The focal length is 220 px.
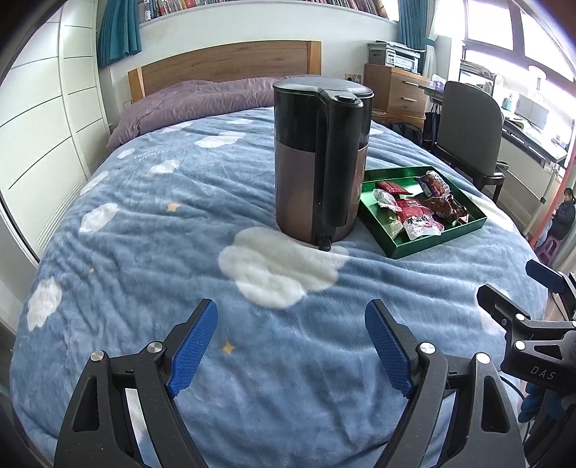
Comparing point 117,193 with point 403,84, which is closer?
point 117,193

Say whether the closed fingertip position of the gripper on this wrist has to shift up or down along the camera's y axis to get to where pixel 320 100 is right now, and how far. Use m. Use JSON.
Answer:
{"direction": "up", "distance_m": 0.175}

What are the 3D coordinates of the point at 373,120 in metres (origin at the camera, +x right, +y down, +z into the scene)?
(0.677, -0.981, 1.477)

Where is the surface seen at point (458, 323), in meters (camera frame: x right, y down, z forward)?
(0.234, 0.111, 0.224)

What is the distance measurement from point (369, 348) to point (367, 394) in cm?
5.5

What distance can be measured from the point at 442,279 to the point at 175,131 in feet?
3.679

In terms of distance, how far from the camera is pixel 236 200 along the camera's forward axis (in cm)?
41.1

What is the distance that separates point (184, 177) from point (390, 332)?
547 millimetres

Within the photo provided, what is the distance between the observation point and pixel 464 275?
278mm

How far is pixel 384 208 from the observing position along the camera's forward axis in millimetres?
410

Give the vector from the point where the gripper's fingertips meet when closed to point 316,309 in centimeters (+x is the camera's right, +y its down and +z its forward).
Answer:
(3.4, 4.7, 13.4)

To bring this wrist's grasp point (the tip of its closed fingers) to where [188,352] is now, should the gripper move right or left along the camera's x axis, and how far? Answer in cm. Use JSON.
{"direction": "left", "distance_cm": 3.9}

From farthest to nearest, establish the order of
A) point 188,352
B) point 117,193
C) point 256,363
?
point 117,193, point 256,363, point 188,352

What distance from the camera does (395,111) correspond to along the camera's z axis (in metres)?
1.450

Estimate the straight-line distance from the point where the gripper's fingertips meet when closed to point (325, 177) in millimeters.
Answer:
134

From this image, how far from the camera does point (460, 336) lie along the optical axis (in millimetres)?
210

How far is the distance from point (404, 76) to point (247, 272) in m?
1.945

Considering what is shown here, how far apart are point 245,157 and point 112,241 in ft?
1.296

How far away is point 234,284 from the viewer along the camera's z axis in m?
0.290

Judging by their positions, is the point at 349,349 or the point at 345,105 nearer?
the point at 345,105

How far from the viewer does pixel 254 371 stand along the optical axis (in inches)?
8.36

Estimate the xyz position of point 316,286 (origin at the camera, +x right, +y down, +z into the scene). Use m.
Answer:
(0.036, 0.056, 0.287)

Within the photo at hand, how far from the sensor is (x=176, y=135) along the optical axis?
0.794m

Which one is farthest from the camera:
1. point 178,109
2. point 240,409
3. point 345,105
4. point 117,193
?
point 178,109

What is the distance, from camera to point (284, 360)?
0.219 meters

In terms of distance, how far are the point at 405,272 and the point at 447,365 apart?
258 mm

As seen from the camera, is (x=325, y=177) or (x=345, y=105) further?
(x=325, y=177)
